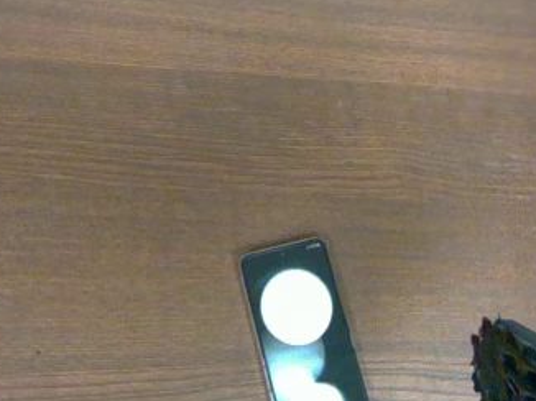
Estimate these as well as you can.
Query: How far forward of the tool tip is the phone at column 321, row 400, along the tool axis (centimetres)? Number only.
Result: 20.4
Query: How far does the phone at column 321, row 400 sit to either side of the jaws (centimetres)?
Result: 6.1 to the right
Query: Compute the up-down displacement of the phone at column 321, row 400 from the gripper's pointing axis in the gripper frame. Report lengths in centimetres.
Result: 26.5 down
